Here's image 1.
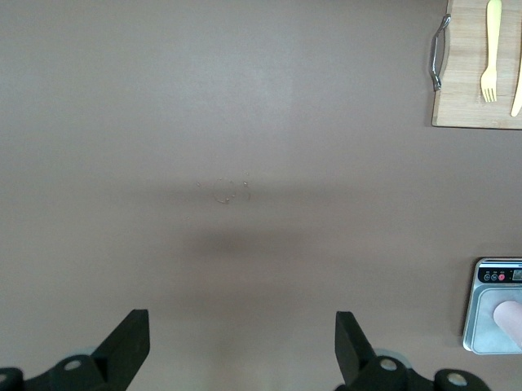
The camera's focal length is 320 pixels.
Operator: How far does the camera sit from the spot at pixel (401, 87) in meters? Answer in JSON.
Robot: {"result_m": 0.537}
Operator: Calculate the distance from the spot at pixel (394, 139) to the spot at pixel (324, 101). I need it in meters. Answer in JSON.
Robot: {"result_m": 0.144}
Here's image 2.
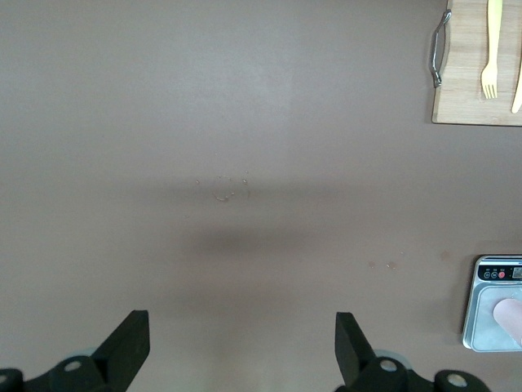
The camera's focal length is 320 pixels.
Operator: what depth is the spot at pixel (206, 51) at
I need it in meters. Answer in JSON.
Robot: {"result_m": 0.508}
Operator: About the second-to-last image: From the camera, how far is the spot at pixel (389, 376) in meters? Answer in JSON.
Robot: {"result_m": 0.098}
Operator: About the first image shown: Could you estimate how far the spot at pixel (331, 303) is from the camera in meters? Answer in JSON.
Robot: {"result_m": 0.620}
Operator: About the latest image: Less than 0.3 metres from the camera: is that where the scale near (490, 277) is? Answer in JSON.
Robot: {"result": false}
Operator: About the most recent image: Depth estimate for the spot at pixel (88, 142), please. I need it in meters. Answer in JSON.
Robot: {"result_m": 0.532}
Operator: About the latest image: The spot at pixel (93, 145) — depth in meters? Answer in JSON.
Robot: {"result_m": 0.534}
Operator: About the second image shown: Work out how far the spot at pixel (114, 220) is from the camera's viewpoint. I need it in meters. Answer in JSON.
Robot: {"result_m": 0.564}
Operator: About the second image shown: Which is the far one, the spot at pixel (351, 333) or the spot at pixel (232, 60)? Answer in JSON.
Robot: {"result": "spot at pixel (232, 60)"}
